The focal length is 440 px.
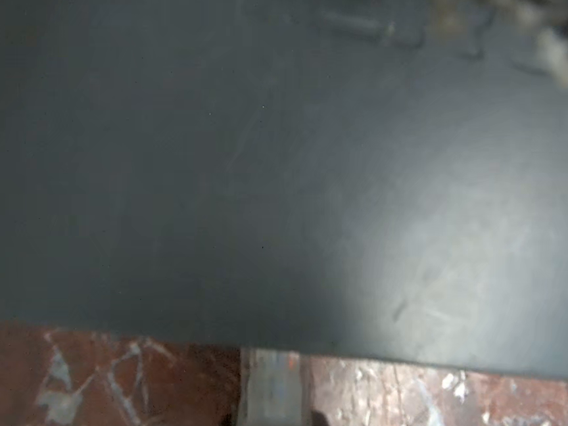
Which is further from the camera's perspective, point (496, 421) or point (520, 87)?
point (496, 421)

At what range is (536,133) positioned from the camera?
0.214 ft

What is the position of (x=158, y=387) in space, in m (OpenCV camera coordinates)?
(-0.027, 0.035, 0.096)

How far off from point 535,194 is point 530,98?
0.013 meters

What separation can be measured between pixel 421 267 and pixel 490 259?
0.036ft

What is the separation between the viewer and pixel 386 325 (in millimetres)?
69

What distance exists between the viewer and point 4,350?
0.091m

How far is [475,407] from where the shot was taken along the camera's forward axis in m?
0.105

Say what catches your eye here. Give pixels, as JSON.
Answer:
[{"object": "dark switch", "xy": [330, 176]}]

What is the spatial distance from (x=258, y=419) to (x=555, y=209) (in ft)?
0.194

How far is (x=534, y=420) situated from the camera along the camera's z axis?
10.7cm

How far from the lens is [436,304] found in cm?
6.9

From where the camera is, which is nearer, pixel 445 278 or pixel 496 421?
pixel 445 278

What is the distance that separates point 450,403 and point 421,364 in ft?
0.132

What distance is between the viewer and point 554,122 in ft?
0.213

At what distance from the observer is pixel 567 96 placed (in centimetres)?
6.4

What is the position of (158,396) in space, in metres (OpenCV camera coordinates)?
(-0.027, 0.036, 0.096)
